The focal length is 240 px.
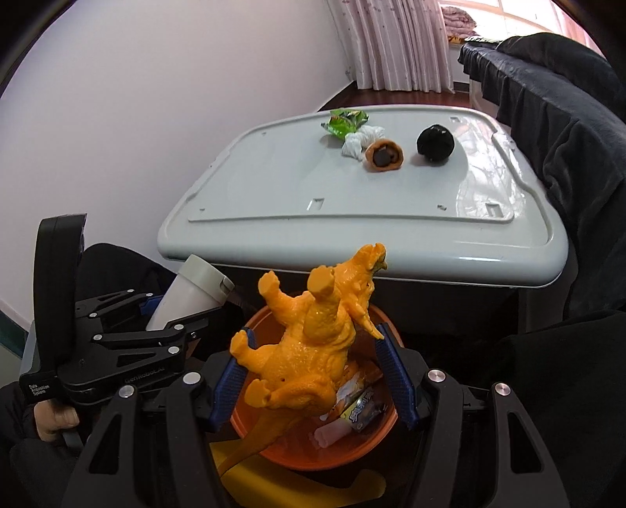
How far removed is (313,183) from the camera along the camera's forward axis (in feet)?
1.107

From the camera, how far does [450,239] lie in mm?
219

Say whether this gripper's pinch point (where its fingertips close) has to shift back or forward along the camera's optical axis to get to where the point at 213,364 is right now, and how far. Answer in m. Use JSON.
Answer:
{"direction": "back", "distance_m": 0.044}

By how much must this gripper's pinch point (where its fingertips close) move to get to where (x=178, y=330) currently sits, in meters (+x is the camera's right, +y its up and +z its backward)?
(-0.091, -0.002, -0.007)

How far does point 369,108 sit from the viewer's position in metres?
0.455

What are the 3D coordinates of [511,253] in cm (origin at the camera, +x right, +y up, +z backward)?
(20.0, 1.9, -18.5)

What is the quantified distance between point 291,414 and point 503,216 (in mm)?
288

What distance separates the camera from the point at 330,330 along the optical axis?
0.094 meters

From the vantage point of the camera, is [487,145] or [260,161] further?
[260,161]

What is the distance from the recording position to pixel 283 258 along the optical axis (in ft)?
0.892

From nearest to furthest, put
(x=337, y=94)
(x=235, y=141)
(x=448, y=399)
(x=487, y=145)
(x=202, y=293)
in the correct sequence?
(x=448, y=399)
(x=202, y=293)
(x=487, y=145)
(x=235, y=141)
(x=337, y=94)

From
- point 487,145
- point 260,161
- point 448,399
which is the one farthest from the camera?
point 260,161

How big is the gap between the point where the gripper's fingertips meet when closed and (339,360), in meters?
0.032

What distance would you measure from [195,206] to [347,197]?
0.293 m

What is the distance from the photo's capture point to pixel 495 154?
0.911 feet

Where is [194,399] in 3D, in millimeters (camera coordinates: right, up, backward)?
(-41, -43, -66)

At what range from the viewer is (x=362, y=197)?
0.955 feet

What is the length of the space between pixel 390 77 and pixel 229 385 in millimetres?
2176

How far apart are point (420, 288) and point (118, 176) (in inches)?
29.94

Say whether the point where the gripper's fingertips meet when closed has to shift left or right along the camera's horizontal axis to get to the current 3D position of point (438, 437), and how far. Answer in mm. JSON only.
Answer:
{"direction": "right", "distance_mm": 32}

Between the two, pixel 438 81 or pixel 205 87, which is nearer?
pixel 205 87

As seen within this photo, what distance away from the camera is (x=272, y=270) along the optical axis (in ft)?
0.930

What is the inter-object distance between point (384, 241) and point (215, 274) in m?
0.167

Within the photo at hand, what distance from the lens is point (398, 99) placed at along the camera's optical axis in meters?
1.392

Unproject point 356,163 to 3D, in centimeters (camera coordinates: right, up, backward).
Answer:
(6.3, 16.8, -34.3)

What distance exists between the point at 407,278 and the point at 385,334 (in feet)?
0.451
